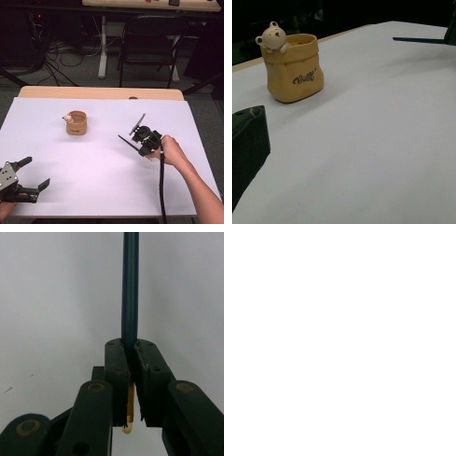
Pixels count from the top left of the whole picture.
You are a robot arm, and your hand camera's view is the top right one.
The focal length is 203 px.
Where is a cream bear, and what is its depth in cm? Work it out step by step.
Position in the image: (272, 36)
Edges: (267, 48), (283, 31)
Span in pixels = sqrt((283 - 267)**2 + (48 - 31)**2) = 23 px
Real span ~ 2.8 cm
Depth = focal length * real span / span in pixels = 203 * 2.8 / 23 = 24.7 cm
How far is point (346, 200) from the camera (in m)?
0.164
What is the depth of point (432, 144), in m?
0.210
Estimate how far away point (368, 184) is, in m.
0.175
